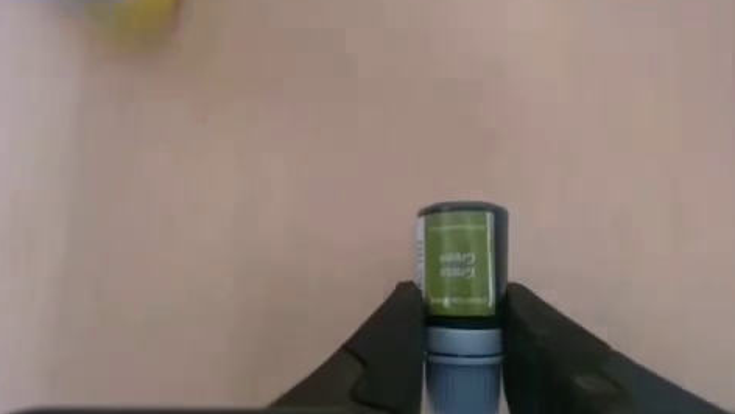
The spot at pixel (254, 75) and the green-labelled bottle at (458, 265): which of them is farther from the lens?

The spot at pixel (254, 75).

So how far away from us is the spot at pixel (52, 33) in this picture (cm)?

~16.3 centimeters.

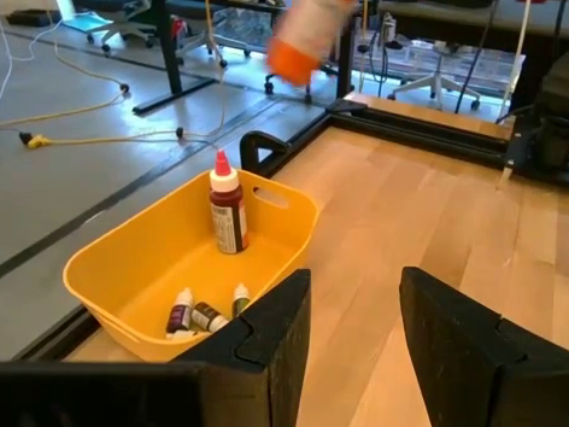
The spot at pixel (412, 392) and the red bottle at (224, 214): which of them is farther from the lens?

The red bottle at (224, 214).

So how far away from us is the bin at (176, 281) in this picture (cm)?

~41.5 centimeters.

